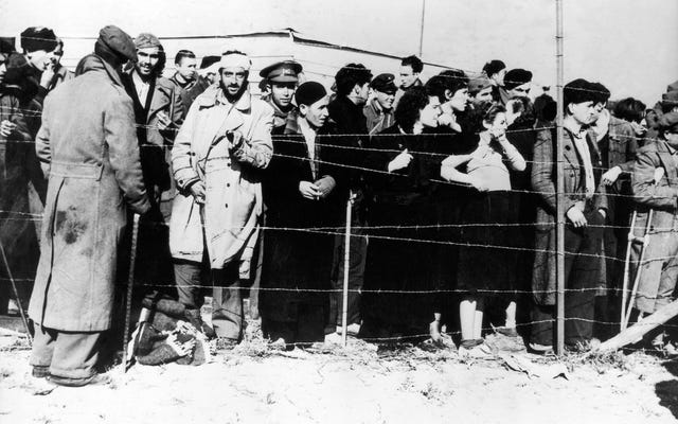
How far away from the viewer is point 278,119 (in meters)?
5.59

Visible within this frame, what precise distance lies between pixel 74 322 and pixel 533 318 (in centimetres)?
378

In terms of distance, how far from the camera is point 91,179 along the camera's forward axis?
189 inches

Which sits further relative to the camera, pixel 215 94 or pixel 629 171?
pixel 629 171

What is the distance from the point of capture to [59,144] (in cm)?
481

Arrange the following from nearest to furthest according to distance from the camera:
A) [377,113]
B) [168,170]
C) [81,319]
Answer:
[81,319], [168,170], [377,113]

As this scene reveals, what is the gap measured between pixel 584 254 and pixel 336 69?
316 centimetres

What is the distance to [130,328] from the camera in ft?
17.7

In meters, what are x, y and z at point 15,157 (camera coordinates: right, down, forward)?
(-2.54, -0.43, 5.38)

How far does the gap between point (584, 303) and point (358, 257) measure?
2033mm

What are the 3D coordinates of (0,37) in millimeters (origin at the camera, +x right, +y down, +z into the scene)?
(-2602, -1339, 5270)

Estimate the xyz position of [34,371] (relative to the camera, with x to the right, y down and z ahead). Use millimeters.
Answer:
(-2178, 1140, 4902)

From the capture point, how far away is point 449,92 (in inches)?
237

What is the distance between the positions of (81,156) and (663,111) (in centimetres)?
550

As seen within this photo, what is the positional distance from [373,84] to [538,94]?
7.10 feet

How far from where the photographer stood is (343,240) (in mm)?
6066

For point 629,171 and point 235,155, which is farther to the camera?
point 629,171

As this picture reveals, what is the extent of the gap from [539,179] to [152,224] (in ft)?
10.7

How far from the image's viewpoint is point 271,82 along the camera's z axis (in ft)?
18.5

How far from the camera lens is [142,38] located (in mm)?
5699

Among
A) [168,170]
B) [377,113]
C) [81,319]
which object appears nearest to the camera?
[81,319]

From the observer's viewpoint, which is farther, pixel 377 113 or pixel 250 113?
pixel 377 113

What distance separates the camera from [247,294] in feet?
19.2
